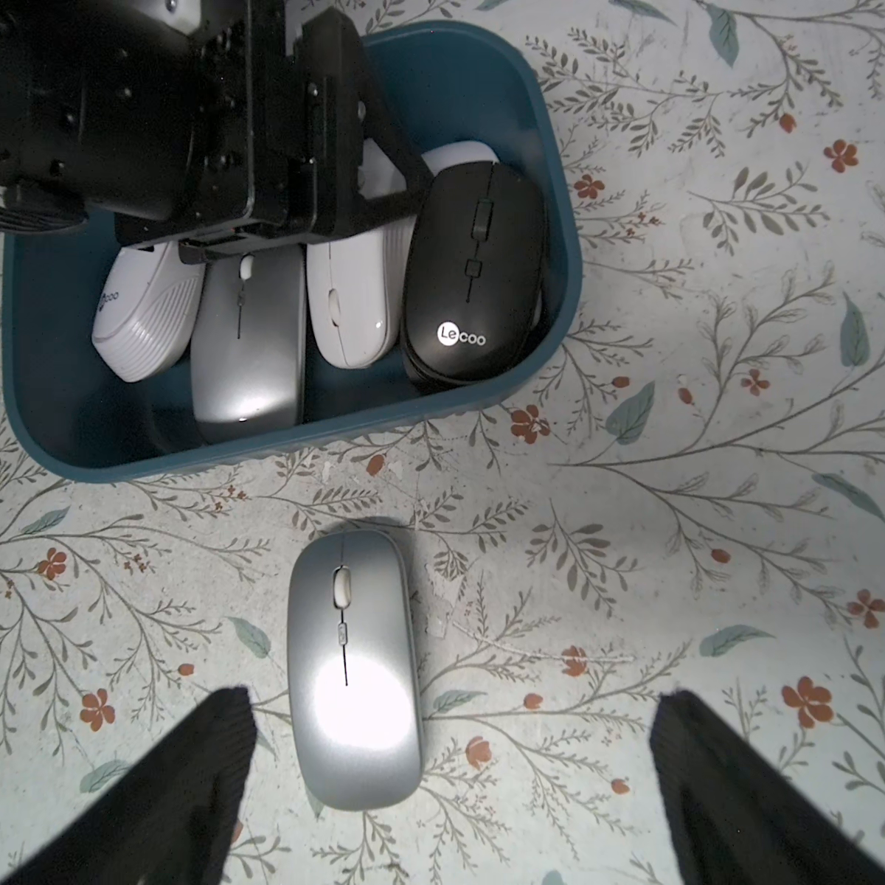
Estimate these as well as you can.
The silver mouse at column 353, row 684: how wide? Reply in plain English. Answer: Looks like 6 centimetres.
What distance is the white mouse at column 147, row 308 from the camera at? Reply in plain English. Answer: 23 centimetres.
Distance from the white mouse at column 147, row 308 to the black mouse at column 481, row 228? Reply in plain English. Answer: It comes to 16 centimetres.
